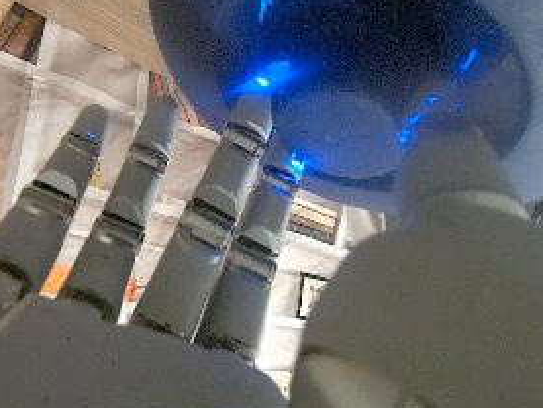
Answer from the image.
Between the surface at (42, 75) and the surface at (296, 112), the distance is 0.62 m.
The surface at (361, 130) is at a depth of 0.14 m.
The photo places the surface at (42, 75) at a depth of 0.62 m.
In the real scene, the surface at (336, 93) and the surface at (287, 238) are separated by 0.81 m, point to point.
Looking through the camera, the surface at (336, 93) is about 0.13 m away.
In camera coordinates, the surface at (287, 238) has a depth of 0.93 m.
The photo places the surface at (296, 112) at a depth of 0.14 m.
